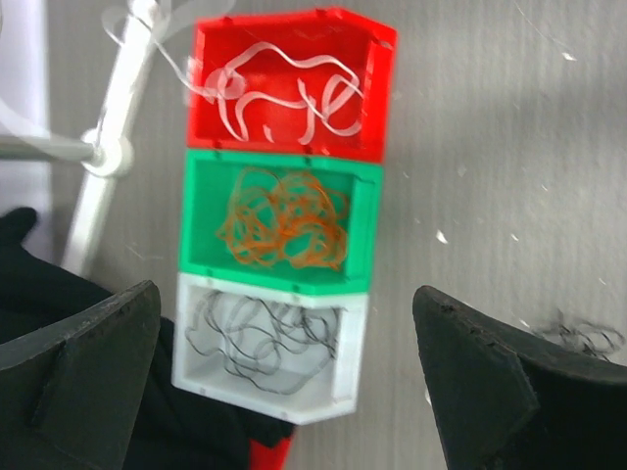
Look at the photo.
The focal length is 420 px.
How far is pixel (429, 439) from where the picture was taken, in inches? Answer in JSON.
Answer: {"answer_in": 16.9}
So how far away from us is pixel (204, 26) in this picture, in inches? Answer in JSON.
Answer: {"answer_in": 15.1}
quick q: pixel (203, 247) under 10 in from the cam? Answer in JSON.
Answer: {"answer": false}
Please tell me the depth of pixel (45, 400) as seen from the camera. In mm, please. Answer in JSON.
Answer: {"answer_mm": 77}
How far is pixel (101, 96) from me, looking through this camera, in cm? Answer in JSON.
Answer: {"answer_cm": 52.1}
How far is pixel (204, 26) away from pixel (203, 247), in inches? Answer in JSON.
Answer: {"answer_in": 8.2}
